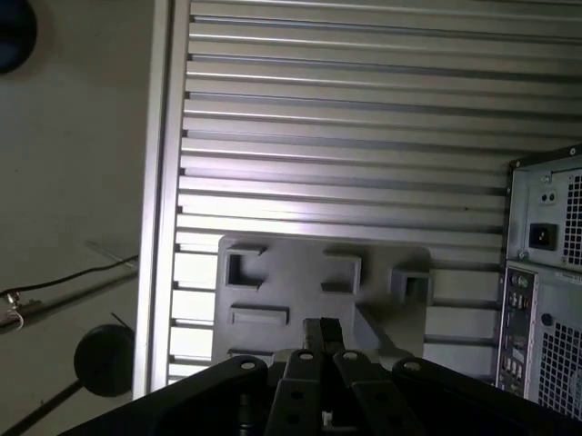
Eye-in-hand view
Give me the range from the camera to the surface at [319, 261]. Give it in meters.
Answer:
0.365 meters
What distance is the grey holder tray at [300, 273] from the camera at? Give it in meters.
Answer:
0.366 meters
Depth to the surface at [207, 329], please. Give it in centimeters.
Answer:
37.6 centimeters
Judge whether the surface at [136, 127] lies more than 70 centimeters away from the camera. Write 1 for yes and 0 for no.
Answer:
1
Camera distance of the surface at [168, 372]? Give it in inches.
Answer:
14.9 inches
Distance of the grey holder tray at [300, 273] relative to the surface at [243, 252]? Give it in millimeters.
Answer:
68 millimeters
